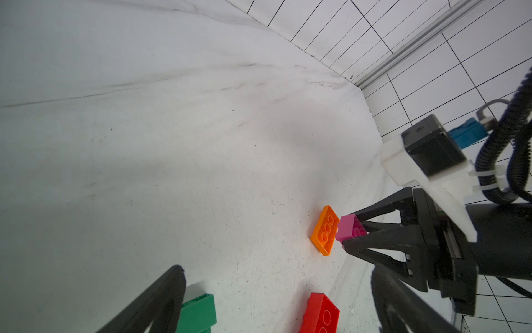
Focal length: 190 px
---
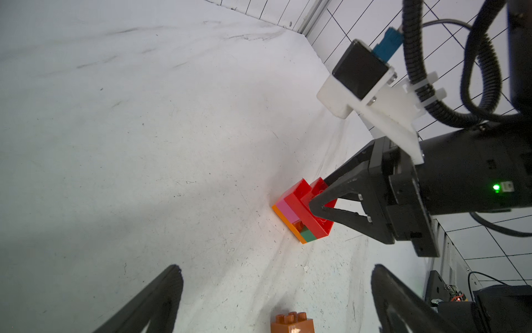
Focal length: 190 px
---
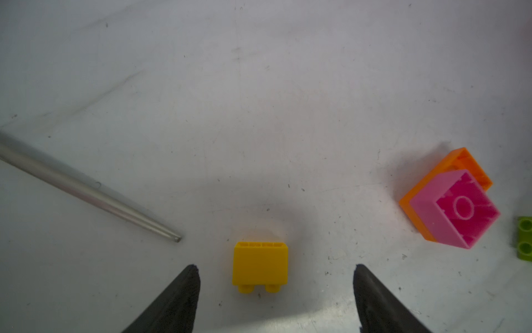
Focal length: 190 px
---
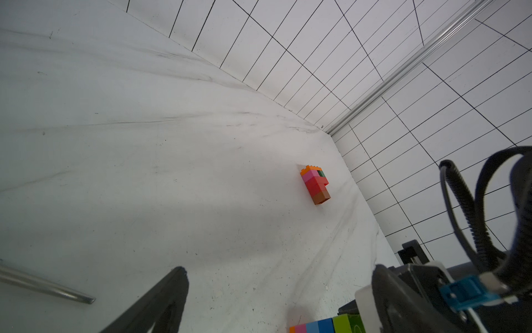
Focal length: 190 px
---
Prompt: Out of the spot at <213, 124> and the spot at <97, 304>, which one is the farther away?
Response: spot at <213, 124>

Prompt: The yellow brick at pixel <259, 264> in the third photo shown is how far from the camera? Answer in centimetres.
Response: 10

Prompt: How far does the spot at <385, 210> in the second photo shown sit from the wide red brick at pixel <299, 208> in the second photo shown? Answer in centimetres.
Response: 10

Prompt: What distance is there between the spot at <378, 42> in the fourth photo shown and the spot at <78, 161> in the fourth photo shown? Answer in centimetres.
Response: 78

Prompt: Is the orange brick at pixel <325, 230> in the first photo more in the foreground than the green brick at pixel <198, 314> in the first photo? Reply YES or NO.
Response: NO.

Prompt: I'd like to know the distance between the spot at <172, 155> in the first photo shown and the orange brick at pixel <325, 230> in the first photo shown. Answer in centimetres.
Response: 21

